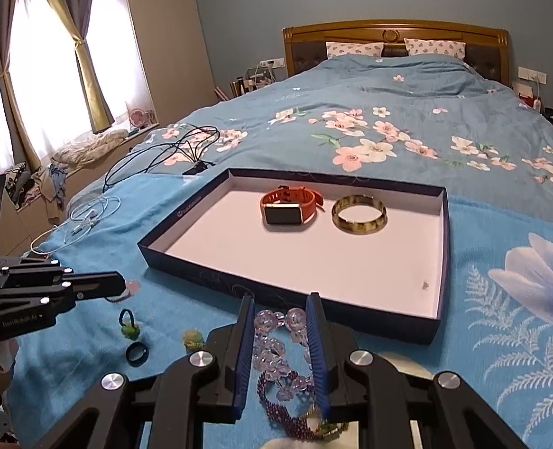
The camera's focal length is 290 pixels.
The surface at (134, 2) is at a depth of 175.2 centimeters.
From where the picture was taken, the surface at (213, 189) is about 39.8 centimeters away.
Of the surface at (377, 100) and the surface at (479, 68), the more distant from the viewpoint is the surface at (479, 68).
